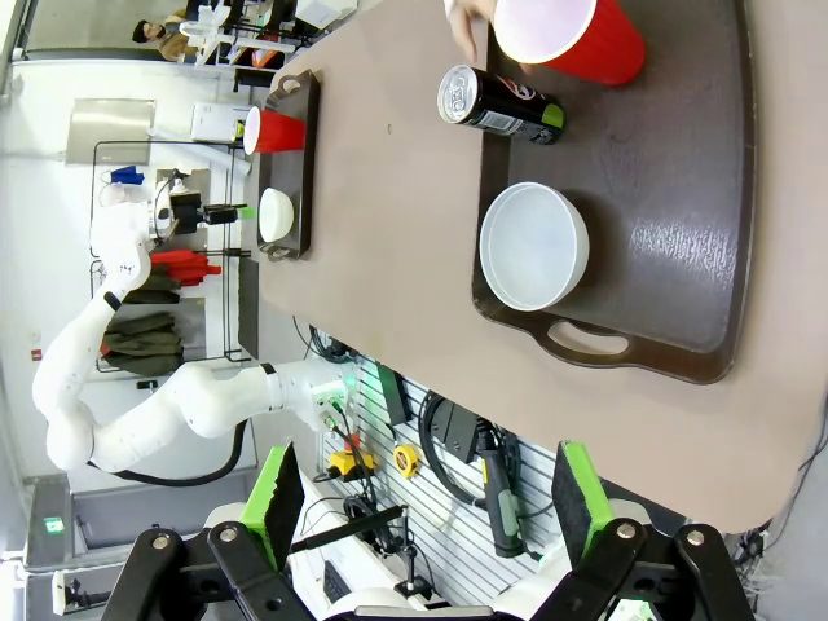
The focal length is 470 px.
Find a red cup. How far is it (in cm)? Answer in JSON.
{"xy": [272, 132], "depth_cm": 81.4}
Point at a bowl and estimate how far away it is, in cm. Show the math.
Location: (533, 233)
Edge pixels: (534, 183), (534, 309)
Size in the image = 309 − 183 = 126 px
Physical size ≈ 11.6 cm
Distance from the camera = focal length × physical size ÷ size in the image = 470 × 11.6 ÷ 126 = 43.3 cm
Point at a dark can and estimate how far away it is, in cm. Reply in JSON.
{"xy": [475, 97], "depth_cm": 35.5}
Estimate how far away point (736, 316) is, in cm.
29.2
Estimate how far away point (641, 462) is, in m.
0.380
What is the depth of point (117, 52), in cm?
282.6
